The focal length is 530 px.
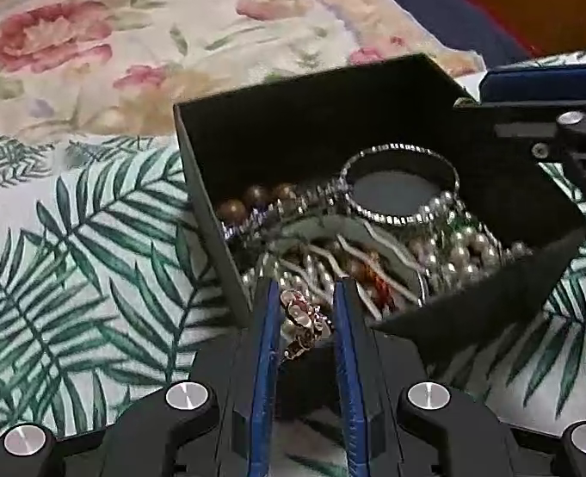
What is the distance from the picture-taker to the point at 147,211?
255 mm

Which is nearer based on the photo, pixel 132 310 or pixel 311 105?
pixel 132 310

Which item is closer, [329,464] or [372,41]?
[329,464]

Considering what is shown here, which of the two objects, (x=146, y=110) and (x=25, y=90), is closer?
(x=146, y=110)

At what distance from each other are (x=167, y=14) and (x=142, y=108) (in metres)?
0.35

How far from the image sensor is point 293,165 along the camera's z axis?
25.8 cm

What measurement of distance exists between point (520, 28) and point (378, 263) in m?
1.56

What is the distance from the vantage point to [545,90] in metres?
0.17

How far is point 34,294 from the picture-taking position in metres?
0.22

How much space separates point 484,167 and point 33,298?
8.33 inches

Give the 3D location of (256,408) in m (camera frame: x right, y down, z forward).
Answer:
(-0.006, 0.027, 0.082)

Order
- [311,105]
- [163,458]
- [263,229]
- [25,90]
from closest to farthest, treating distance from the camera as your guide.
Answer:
[163,458]
[263,229]
[311,105]
[25,90]

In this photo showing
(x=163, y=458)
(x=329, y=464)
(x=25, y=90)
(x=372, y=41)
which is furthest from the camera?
(x=372, y=41)

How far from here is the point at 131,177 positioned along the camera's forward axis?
26.6 cm

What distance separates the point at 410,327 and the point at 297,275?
0.06 meters

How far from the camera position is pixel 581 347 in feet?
0.67

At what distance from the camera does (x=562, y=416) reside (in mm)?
185

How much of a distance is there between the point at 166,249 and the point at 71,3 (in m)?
1.02

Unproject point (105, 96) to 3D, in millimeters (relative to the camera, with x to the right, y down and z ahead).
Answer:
(-300, -217, 782)

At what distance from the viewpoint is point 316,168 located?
264mm

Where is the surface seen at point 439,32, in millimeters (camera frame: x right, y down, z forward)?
(285, -395, 946)

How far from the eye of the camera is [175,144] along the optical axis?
0.28m

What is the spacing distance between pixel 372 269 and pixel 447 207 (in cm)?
5.0
